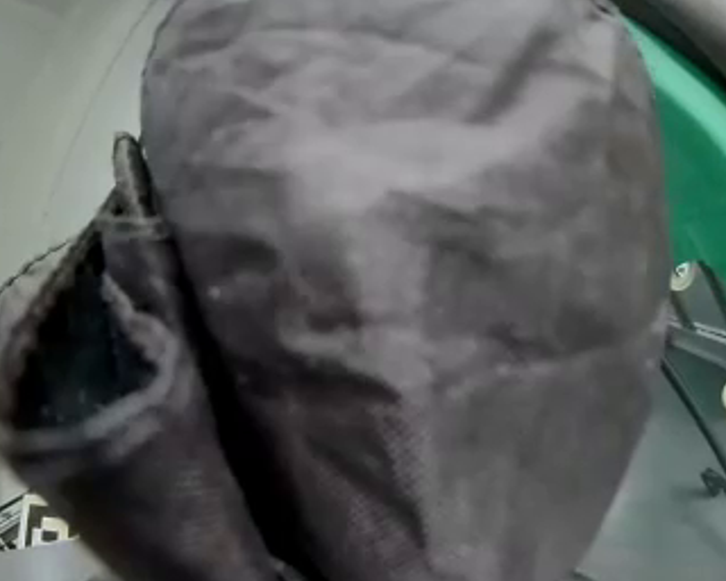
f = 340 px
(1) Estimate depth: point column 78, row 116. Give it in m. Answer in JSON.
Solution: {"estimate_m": 2.87}
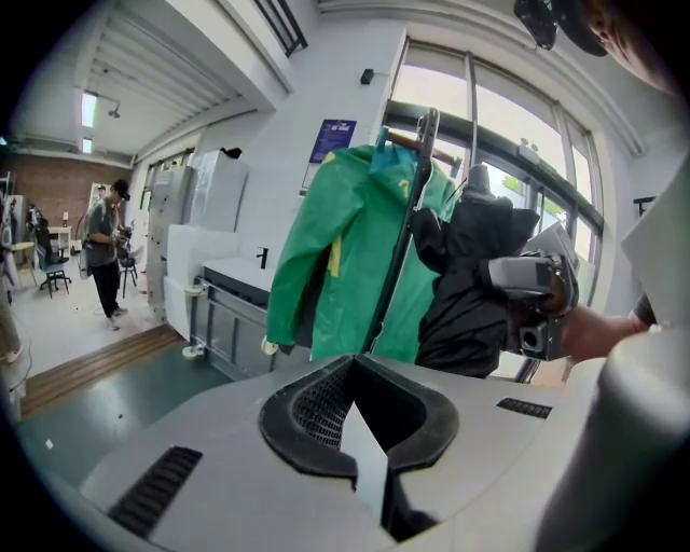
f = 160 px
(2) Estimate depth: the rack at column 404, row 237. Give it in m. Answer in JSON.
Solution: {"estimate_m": 0.28}
